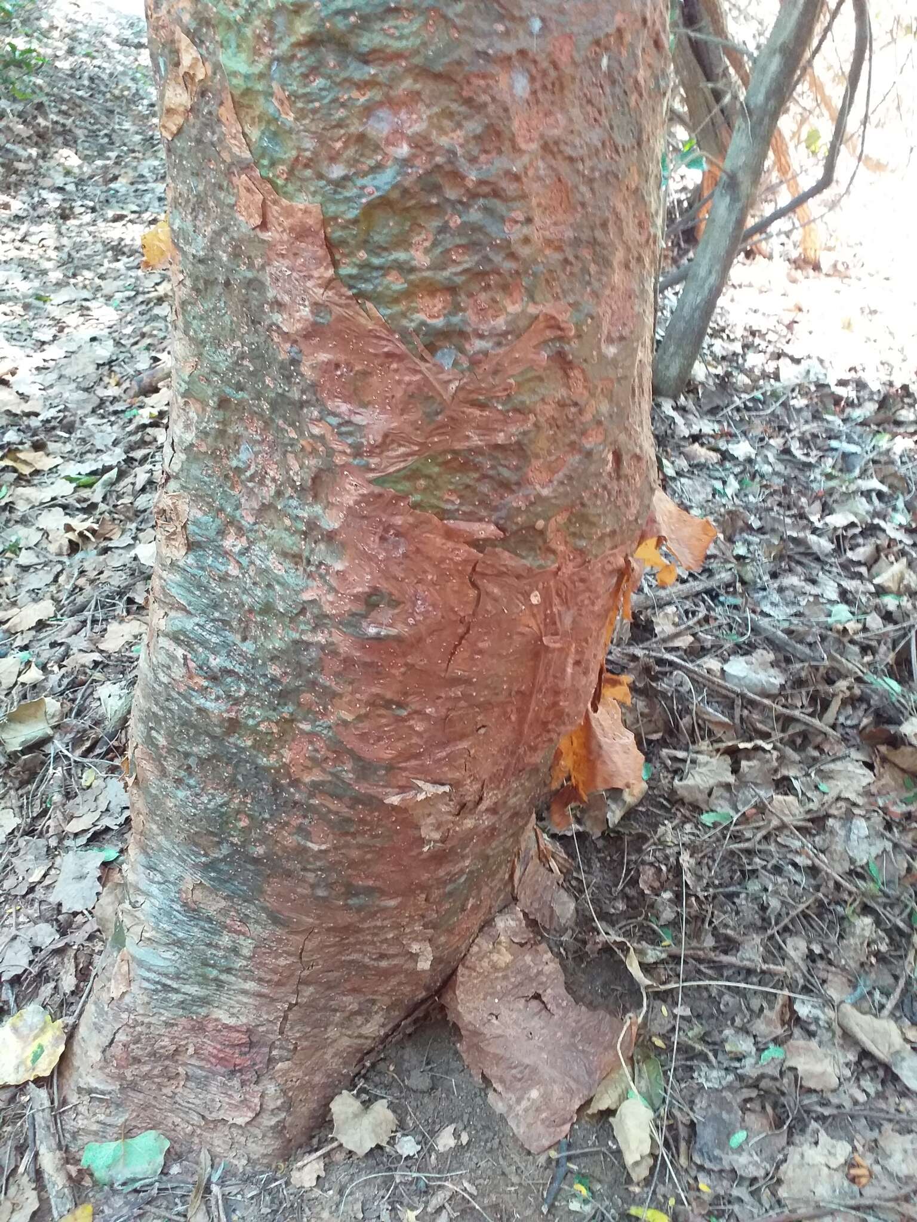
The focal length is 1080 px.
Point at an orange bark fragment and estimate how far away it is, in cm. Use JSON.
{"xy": [599, 750], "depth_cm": 62.9}
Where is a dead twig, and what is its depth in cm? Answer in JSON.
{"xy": [741, 694], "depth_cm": 90.0}
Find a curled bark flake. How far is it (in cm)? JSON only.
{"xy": [531, 1031], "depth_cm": 66.2}
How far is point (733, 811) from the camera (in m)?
0.818
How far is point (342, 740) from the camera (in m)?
0.485
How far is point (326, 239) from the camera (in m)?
0.401
